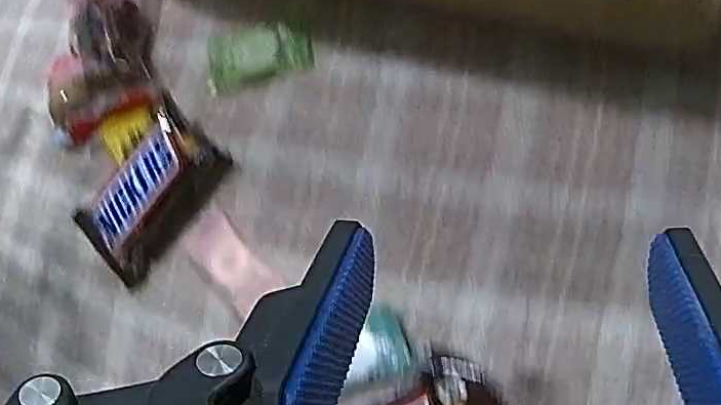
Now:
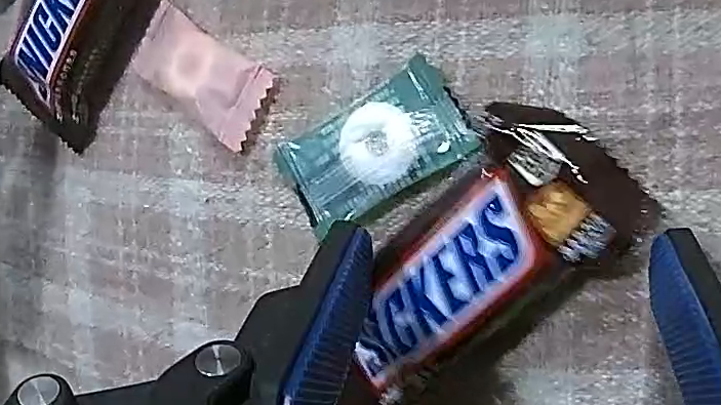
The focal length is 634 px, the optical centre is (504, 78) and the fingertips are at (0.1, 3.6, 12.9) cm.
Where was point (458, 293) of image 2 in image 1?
out of view
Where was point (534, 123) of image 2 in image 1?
[452, 366]
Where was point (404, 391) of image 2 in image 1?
out of view
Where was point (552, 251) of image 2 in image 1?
out of view
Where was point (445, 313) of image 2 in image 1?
out of view
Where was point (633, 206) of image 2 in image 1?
out of view
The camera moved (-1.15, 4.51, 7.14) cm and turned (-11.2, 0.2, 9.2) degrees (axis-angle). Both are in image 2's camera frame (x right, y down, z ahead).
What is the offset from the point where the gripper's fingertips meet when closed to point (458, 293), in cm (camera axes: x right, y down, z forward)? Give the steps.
In image 1: out of view, so can't triangulate
Depth by eye ~ 11.6 cm
Right of the camera ~ -0.9 cm
Down from the camera ~ 4.1 cm
Offset = (right, down, depth) - fingertips = (-0.9, 4.1, 11.6) - (0.1, 3.6, 12.9) = (-1.0, 0.5, -1.3) cm
Between the fingers? yes
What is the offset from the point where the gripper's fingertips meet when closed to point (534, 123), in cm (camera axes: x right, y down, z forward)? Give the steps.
In image 1: (452, 366)
Lens distortion: too large to triangulate
Depth by eye ~ 12.7 cm
Right of the camera = (x - centre x) * depth / focal length = (534 - 504) * 12.7 / 634 = 0.6 cm
Down from the camera = (y - centre y) * depth / focal length = (123 - 78) * 12.7 / 634 = 0.9 cm
Offset = (right, down, depth) - fingertips = (0.6, 0.9, 12.7) - (0.1, 3.6, 12.9) = (0.5, -2.7, -0.2) cm
Between the fingers? no
